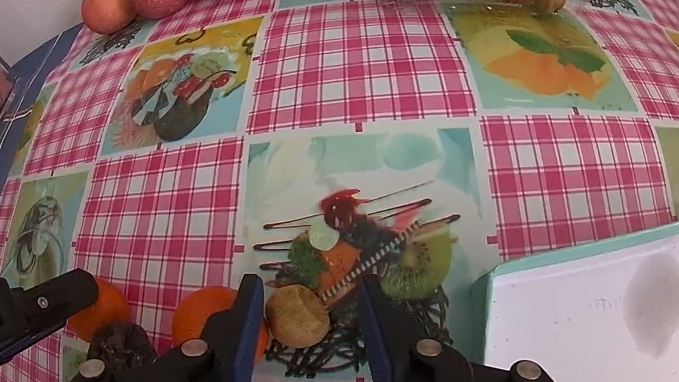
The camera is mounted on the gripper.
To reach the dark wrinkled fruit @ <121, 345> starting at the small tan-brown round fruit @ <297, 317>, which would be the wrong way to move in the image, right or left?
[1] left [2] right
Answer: 2
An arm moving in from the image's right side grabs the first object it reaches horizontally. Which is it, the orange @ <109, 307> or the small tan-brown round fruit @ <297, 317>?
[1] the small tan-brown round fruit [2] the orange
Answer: 1
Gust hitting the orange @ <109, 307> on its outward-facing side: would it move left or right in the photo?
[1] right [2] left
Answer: 1
